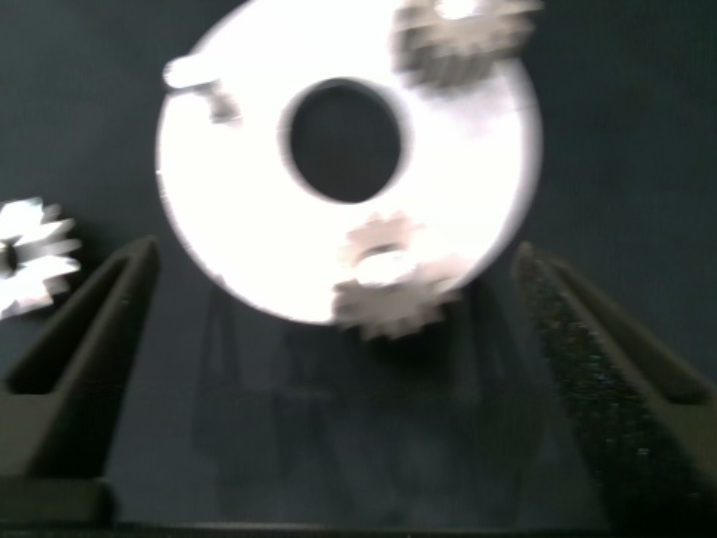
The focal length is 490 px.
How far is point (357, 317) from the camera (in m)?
0.153
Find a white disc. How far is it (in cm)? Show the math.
Location: (262, 229)
Opposite edges: (159, 162), (538, 162)
Apparent span = 538 − 159 = 379 px
Physical span ≈ 14.5 cm
Distance from the camera = focal length × physical span / apparent span = 490 × 14.5 / 379 = 18.7 cm
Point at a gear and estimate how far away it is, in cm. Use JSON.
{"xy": [9, 262], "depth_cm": 17.1}
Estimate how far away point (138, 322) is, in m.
0.109
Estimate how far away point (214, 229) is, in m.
0.181
